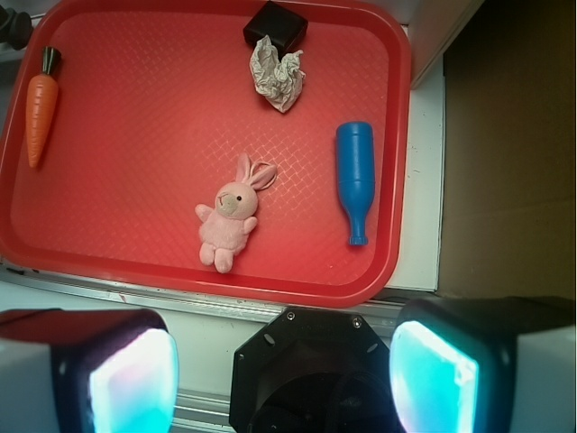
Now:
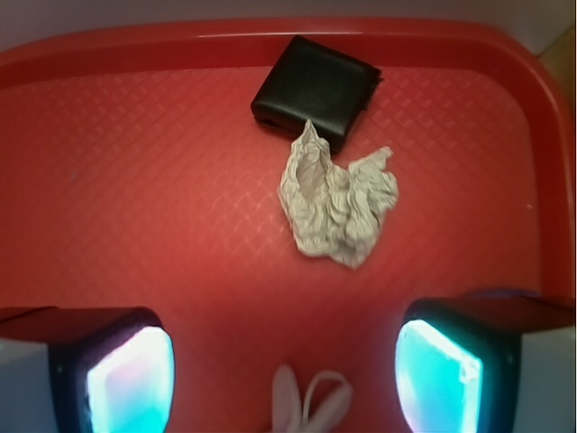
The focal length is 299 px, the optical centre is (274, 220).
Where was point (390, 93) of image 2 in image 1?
[316, 35]
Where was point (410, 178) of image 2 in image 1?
[319, 76]
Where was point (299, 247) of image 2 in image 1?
[256, 90]
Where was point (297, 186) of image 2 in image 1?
[257, 58]
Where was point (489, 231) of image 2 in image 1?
[357, 106]
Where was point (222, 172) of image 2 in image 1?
[224, 64]
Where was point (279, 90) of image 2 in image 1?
[256, 23]
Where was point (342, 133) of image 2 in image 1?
[283, 45]
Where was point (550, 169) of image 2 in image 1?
[395, 78]
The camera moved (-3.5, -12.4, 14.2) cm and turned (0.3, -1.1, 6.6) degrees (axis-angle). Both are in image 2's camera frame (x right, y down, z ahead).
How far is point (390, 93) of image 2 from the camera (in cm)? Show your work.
In image 1: (316, 35)
Lens distortion: too large to triangulate
Depth ≈ 15.4 cm
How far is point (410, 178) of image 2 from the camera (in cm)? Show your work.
In image 1: (319, 76)
Lens distortion: small
With the camera's turn undone = (319, 76) rotated by (-0.3, 1.1, -6.6) degrees = (308, 73)
Disparity in y = 73 - 178 = -105 px
Pixels from centre = 73 - 220 = -147 px
Depth = (focal length · move down - pixels from centre · move ahead) / disparity = (299 · (-12.4) - (-147) · 14.2) / (-105) = (-3707.6 - (-2087.4)) / (-105) = -1620.2 / (-105) = 15.4 cm
